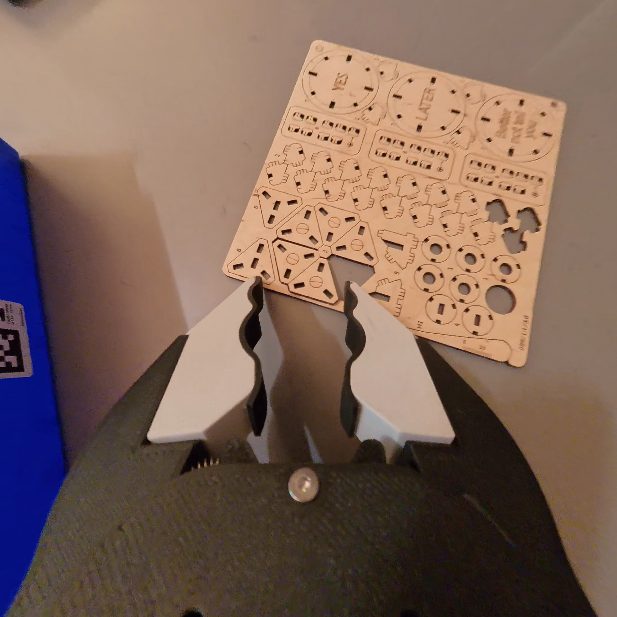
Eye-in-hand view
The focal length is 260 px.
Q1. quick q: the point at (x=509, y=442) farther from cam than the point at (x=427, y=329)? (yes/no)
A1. No

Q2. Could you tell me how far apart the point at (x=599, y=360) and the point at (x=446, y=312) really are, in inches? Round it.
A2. Around 4 inches

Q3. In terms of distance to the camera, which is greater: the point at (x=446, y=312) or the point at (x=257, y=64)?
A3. The point at (x=257, y=64)

